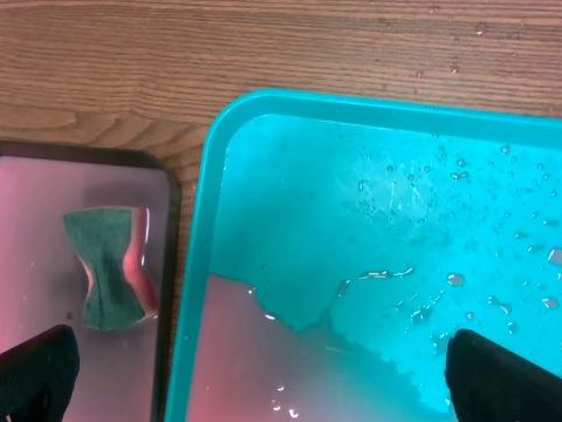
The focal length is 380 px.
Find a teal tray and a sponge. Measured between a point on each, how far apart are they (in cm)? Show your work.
Teal tray: at (467, 201), depth ~ 26.7 cm
Sponge: at (105, 230), depth ~ 27.6 cm
Gap in the image plane ~ 26.0 cm
Depth gap = 27.6 - 26.7 = 0.9 cm
Distance = sqrt(gap in the image plane**2 + depth gap**2) = sqrt(26.0**2 + 0.9**2) = 26.0 cm
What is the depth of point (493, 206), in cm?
26.5
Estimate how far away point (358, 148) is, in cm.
27.8
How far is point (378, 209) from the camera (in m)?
0.276
